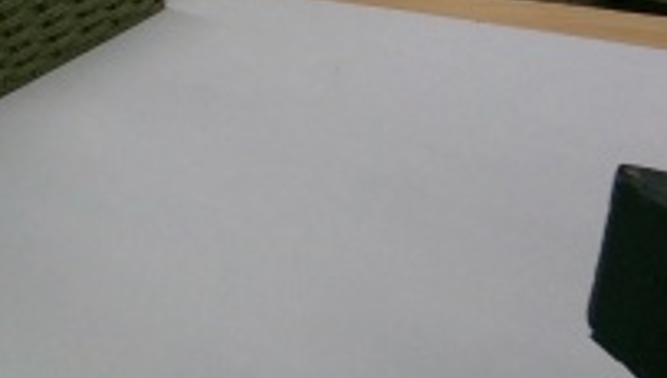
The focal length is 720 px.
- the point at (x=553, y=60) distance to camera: 43.7 centimeters
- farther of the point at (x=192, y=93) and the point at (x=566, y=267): the point at (x=192, y=93)
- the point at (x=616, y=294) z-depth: 10.1 centimeters
